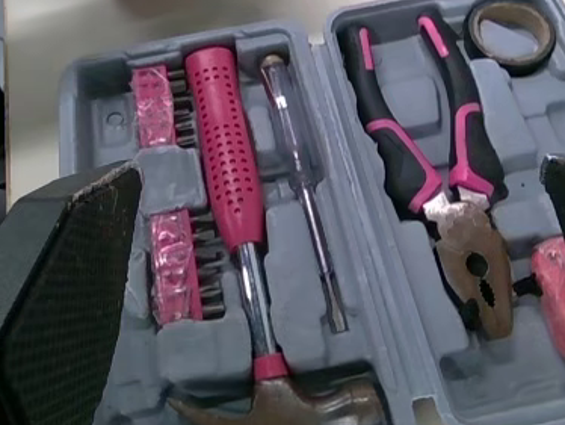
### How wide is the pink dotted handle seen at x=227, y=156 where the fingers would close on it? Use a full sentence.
The width across the pink dotted handle seen at x=227, y=156 works out to 2.3 cm.

